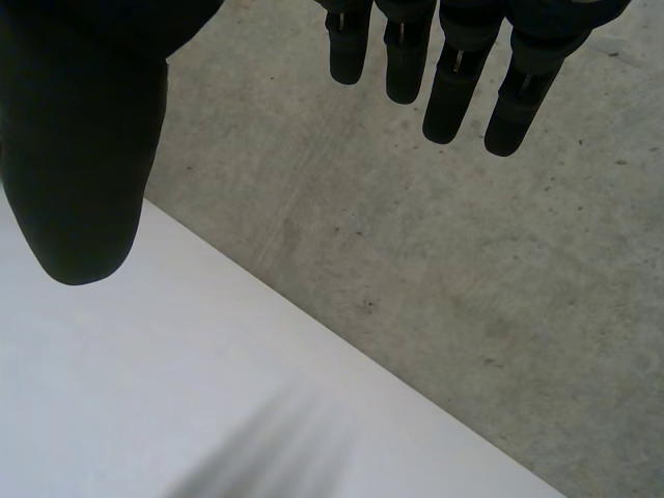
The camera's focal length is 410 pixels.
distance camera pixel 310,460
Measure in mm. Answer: 381 millimeters, roughly.
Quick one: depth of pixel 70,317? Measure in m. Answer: About 0.384 meters.
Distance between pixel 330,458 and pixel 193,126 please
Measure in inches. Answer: Around 24.4 inches.
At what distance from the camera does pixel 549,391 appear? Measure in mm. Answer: The depth is 601 millimeters.
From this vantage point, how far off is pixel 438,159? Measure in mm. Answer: Approximately 631 millimeters.
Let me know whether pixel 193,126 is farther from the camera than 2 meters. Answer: no
